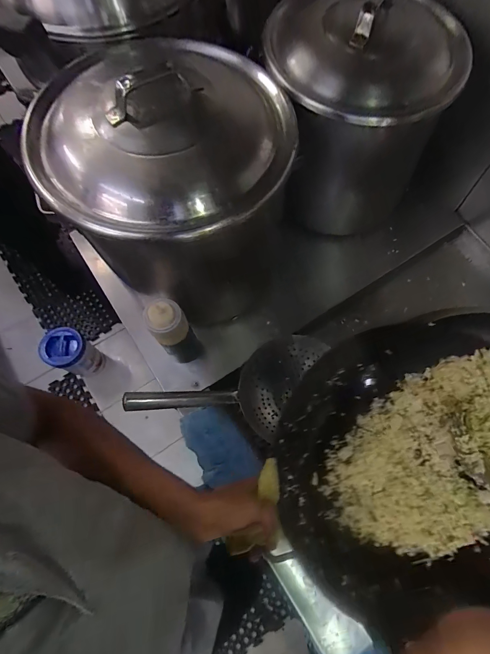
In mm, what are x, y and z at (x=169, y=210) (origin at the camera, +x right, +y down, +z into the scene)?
(-97, -151, 479)

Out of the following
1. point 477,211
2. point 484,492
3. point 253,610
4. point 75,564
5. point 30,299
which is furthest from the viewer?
point 30,299

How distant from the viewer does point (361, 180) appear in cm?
76.5

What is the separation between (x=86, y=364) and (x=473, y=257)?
1478 mm

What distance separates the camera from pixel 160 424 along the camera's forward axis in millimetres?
1456

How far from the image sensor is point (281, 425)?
494 mm

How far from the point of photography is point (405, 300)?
2.675 feet

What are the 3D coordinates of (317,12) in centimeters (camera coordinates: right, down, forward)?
(14.2, -56.6, 65.8)

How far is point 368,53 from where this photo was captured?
578 mm

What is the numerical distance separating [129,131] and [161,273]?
230 millimetres

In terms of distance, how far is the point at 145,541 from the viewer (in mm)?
301

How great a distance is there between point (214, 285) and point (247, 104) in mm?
316

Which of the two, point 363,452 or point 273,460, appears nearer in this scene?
point 273,460

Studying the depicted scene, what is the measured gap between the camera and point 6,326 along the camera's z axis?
1.798 meters

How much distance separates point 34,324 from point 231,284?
1.507 meters

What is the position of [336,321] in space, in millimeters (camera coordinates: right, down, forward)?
(230, -6, 781)

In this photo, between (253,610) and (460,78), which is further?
(253,610)

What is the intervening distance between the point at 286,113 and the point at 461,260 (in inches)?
23.07

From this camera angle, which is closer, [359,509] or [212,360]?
[359,509]

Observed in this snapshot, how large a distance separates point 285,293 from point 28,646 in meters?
0.681

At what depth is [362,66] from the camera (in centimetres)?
57.6

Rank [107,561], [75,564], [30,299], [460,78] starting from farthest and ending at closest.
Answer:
[30,299]
[460,78]
[107,561]
[75,564]

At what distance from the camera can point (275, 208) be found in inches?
30.02
